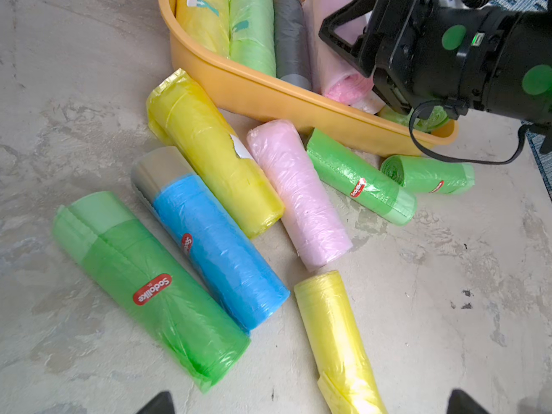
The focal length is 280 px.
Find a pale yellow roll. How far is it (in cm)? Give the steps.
Location: (341, 360)
Endpoints: (317, 368), (365, 352)
Apparent span = sqrt((365 - 317)^2 + (368 - 352)^2) = 51 px
Actual span ≈ 4.3 cm
Depth = focal length * actual span / apparent span = 280 * 4.3 / 51 = 23.6 cm
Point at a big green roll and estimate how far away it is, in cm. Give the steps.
Location: (149, 285)
Endpoints: (72, 204), (229, 369)
Apparent span = sqrt((229 - 72)^2 + (369 - 204)^2) = 228 px
Actual span ≈ 14.0 cm
Depth = focal length * actual span / apparent span = 280 * 14.0 / 228 = 17.2 cm
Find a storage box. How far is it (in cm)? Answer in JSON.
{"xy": [272, 100], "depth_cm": 26.2}
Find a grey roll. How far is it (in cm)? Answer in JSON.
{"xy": [292, 36], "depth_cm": 29.9}
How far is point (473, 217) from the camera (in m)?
0.44
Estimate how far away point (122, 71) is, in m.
0.26
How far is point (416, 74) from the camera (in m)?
0.20
